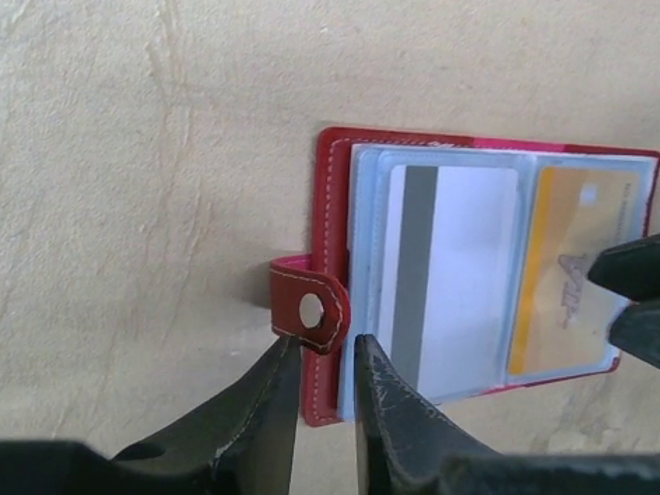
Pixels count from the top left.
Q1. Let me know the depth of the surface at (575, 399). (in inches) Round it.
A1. 10in

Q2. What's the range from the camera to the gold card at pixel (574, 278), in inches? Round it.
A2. 9in

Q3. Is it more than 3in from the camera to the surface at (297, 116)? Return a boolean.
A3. true

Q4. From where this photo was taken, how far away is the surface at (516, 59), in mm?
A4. 195mm

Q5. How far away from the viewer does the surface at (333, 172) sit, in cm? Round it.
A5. 17cm

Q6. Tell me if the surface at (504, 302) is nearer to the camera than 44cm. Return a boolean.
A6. true

